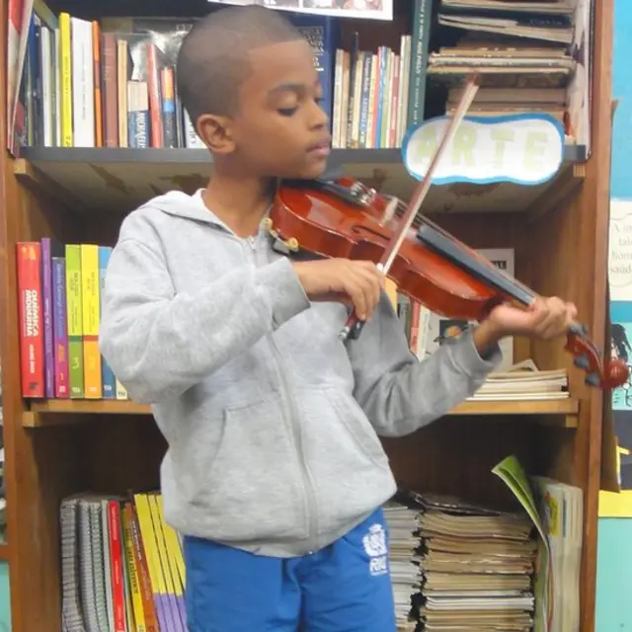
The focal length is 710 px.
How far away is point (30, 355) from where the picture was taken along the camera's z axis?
1.08 meters

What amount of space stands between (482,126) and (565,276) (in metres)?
0.29

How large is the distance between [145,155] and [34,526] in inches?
23.9

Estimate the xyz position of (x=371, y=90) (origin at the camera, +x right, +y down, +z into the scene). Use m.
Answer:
(0.09, -0.36, 1.12)

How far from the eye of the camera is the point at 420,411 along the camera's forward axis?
789 mm

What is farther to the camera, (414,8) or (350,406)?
(414,8)

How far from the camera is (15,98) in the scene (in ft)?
3.39

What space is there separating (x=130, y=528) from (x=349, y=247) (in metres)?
0.75

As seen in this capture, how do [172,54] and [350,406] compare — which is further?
[172,54]

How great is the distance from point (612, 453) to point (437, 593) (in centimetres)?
38

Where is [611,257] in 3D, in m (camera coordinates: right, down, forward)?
(0.54, -0.11, 1.31)

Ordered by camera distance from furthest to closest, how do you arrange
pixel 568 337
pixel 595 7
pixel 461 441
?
pixel 461 441 → pixel 595 7 → pixel 568 337

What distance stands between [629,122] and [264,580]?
3.54ft

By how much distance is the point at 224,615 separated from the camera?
69cm

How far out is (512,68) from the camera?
3.57 feet

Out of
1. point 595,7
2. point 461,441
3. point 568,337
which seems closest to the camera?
point 568,337

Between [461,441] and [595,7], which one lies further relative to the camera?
[461,441]

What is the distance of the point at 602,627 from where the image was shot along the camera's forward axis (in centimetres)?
131

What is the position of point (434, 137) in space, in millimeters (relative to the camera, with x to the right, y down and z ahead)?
(171, -256, 1025)

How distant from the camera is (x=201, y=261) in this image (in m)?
0.72

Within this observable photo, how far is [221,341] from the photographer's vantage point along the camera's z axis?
590mm

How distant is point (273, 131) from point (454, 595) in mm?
847

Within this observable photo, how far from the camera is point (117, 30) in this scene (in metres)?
1.22
